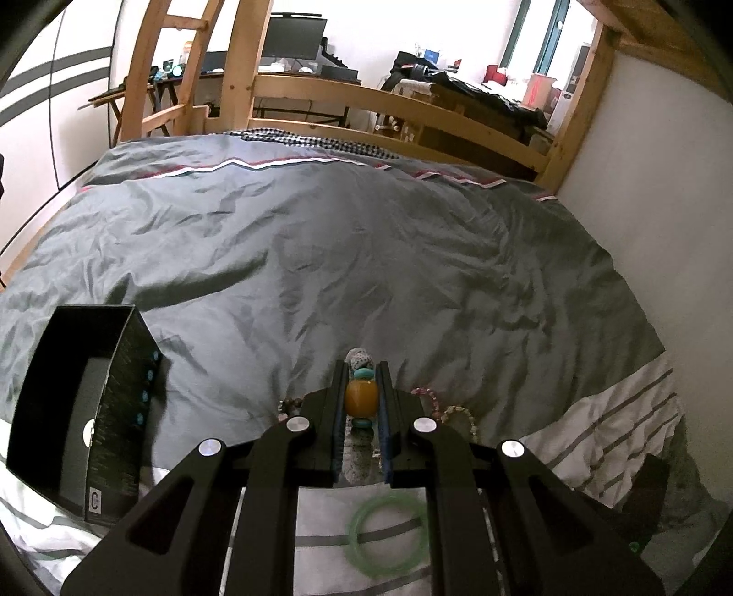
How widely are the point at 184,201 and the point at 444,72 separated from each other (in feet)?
2.74

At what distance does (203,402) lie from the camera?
195mm

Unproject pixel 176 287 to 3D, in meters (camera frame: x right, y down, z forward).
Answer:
(-0.197, -0.018, 0.249)

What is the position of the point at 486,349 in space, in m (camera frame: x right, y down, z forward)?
(0.147, 0.053, 0.315)

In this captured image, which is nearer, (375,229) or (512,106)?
(375,229)

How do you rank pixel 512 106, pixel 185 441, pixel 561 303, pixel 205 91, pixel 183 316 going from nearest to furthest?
pixel 185 441
pixel 183 316
pixel 561 303
pixel 512 106
pixel 205 91

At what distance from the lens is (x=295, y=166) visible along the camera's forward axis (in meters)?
0.46

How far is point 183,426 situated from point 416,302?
281 millimetres

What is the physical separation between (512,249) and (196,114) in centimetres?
92.2

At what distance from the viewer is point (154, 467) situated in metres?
0.14

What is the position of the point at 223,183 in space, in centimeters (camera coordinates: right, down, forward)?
(-22.8, -19.8, 39.0)

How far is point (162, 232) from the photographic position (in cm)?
29.6

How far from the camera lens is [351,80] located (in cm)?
114.6

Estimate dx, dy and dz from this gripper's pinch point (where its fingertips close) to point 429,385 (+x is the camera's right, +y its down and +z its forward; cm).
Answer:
(6.6, 4.6, 13.9)

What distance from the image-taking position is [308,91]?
2.010ft

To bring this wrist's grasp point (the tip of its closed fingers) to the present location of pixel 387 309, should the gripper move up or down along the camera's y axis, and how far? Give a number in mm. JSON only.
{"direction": "up", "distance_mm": 30}

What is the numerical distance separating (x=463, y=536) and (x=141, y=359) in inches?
9.71

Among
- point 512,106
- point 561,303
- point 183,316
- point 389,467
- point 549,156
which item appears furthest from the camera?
point 549,156

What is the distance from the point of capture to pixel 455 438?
0.07 m

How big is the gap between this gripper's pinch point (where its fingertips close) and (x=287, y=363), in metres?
0.13

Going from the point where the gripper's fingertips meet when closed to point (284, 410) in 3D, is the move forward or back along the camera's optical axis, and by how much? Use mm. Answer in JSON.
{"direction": "forward", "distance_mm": 84}

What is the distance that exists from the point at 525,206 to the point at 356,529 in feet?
2.16

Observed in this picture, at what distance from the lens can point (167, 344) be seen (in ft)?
0.71

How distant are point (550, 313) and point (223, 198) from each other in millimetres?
540

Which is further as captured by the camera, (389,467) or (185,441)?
(185,441)

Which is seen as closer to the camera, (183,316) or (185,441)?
(185,441)

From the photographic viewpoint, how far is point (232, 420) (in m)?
0.19
